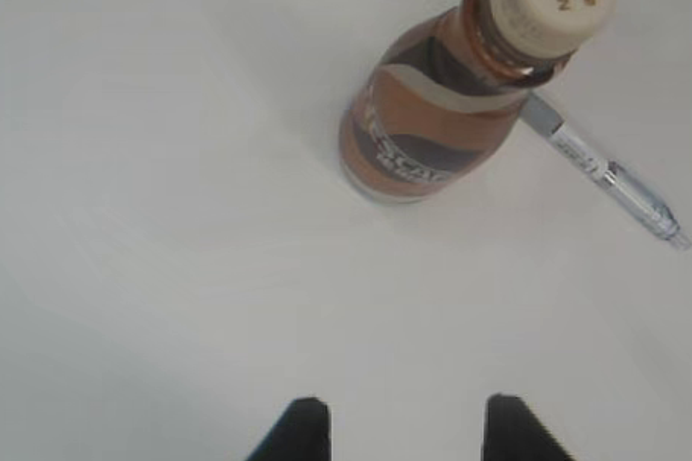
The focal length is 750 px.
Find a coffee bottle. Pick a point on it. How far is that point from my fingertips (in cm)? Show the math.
Where the fingertips would meet: pixel (408, 452), depth: about 12.0 cm
Coffee bottle: pixel (435, 108), depth: about 25.7 cm
Forward = object depth - fingertip depth = 25.7 - 12.0 = 13.7 cm
Right of the fingertips: about 1.2 cm
Down from the fingertips: about -8.2 cm
Total distance = sqrt(forward^2 + right^2 + down^2) = sqrt(13.7^2 + 1.2^2 + (-8.2)^2) = 16.0 cm
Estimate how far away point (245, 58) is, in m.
0.34
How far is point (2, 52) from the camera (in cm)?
31.3
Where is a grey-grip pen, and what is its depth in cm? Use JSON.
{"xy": [540, 116], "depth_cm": 37.9}
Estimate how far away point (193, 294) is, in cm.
32.0
